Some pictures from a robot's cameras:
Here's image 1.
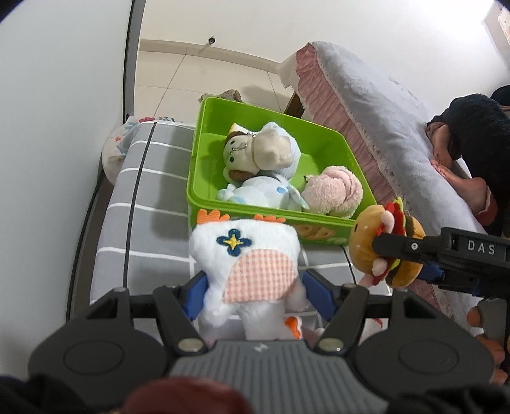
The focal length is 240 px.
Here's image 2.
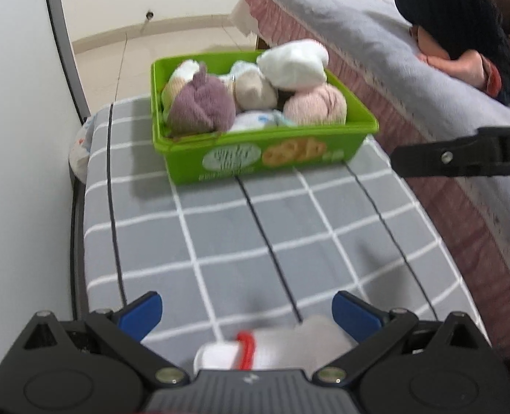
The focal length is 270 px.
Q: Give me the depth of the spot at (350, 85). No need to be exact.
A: Maybe 57 cm.
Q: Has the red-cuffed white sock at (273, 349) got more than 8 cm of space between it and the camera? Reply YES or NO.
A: YES.
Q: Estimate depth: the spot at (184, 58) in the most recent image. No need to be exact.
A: I'd say 35 cm.
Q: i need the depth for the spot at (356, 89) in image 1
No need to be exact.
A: Roughly 59 cm.
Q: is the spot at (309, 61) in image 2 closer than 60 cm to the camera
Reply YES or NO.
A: YES.
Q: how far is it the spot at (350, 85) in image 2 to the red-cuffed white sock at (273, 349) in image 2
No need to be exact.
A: That's roughly 60 cm.
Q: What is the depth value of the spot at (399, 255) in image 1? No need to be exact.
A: About 16 cm from the camera.
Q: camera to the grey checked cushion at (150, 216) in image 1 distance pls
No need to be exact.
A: Approximately 25 cm.
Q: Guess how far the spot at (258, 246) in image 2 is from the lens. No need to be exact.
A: It's roughly 25 cm from the lens.
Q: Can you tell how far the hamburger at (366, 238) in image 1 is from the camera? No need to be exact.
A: Estimated at 19 cm.
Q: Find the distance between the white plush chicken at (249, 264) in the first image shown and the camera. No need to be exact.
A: 14 cm.
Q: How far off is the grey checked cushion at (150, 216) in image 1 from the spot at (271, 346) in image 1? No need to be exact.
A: Looks like 23 cm.
